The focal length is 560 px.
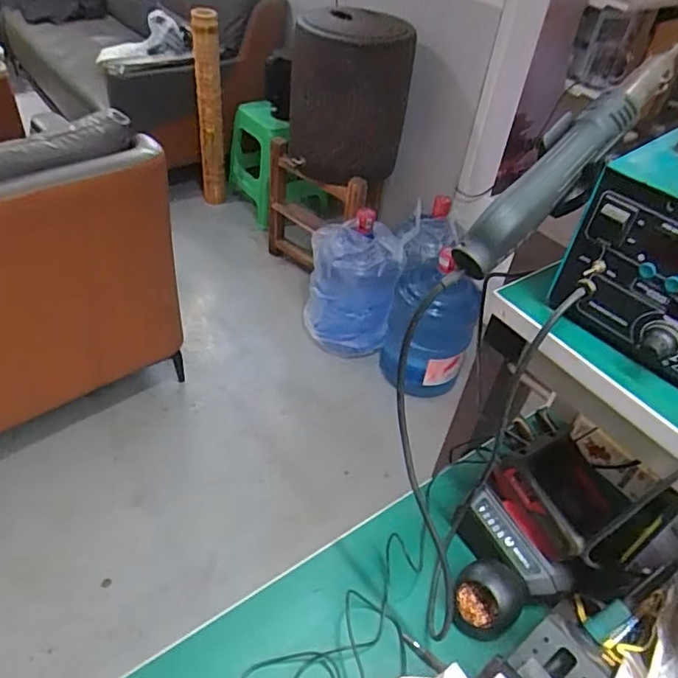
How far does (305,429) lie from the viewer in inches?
66.13

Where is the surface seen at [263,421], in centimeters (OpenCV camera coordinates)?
(-22.8, 25.0, 169.3)

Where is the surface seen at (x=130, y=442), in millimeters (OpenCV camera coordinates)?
(-599, 298, 1616)

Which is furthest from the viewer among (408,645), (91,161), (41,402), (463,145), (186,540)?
(463,145)

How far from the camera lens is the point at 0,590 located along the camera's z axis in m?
1.287

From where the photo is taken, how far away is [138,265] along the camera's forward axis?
138.9cm

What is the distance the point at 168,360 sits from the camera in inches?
68.00

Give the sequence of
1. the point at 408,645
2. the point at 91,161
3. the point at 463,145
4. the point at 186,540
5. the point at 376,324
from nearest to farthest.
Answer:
1. the point at 408,645
2. the point at 91,161
3. the point at 186,540
4. the point at 376,324
5. the point at 463,145

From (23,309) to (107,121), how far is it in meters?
0.516

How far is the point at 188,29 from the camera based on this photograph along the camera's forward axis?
7.137 feet

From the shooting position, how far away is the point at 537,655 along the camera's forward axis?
0.524 metres

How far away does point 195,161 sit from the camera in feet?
8.294

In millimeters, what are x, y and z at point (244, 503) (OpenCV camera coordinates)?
(-251, 436, 1488)

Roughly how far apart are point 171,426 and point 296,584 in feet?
3.743

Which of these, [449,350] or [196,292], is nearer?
[449,350]

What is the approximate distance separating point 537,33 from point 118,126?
117.6 cm

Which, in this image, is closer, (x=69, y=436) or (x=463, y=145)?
(x=69, y=436)

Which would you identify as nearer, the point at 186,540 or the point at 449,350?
the point at 186,540

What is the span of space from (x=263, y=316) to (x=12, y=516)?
3.189ft

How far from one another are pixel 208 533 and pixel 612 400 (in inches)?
47.74

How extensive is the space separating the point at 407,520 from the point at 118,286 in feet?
3.484

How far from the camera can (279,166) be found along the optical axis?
2.090 metres

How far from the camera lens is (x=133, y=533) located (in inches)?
55.97
